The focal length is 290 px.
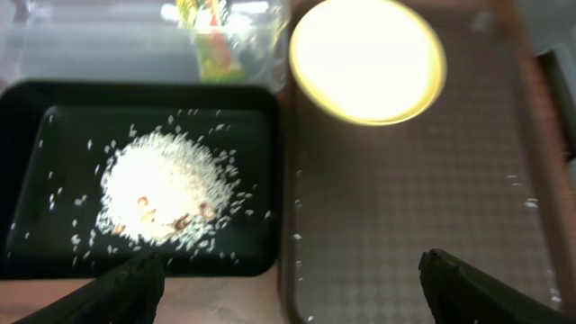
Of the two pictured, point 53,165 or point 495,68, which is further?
point 495,68

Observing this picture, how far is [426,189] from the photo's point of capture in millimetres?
324

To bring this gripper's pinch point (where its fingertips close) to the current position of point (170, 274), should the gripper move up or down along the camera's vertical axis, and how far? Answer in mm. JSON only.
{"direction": "down", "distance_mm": 71}

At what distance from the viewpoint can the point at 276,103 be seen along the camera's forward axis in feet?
1.02

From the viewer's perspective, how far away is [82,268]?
27.2 centimetres

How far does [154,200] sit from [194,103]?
0.11 m

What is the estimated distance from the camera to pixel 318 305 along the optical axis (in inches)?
10.98

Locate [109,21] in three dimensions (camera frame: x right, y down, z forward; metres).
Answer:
(-0.226, -0.177, 0.361)

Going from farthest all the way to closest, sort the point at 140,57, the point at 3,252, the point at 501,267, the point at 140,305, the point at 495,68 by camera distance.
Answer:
the point at 495,68
the point at 140,57
the point at 501,267
the point at 3,252
the point at 140,305

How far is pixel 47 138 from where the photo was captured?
309 millimetres

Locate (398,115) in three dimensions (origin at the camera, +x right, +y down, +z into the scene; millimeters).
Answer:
(127, -56, 345)

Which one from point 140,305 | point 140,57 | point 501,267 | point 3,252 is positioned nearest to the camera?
point 140,305

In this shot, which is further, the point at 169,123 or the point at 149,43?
the point at 149,43

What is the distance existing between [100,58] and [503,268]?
50.8cm

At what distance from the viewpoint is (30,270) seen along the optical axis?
0.27m

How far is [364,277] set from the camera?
29.0cm

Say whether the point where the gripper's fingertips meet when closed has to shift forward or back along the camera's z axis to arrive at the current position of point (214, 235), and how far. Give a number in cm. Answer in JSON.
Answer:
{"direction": "forward", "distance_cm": 19.6}

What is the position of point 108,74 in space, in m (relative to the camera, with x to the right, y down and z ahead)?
(-0.213, -0.103, 0.338)

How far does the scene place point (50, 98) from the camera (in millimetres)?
310

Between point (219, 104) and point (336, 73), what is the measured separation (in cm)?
14.6

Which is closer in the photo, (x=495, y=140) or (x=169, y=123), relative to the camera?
(x=169, y=123)

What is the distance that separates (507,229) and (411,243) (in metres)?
0.11

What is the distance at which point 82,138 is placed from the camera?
1.024 feet

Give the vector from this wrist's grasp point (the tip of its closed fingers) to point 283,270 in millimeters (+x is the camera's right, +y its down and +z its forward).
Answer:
(-6, 71, 188)

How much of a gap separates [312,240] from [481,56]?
333mm

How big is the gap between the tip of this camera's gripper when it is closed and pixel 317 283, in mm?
209

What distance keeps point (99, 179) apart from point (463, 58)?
0.46 metres
